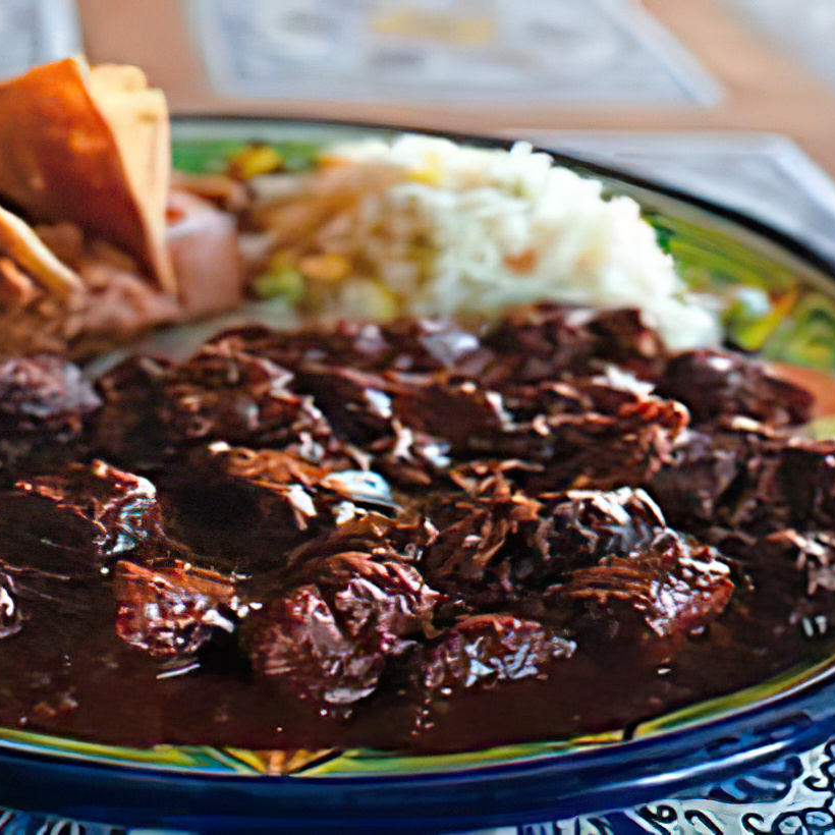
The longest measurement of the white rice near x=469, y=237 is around 100 millimeters.
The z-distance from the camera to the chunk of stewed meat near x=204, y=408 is 354 millimeters.
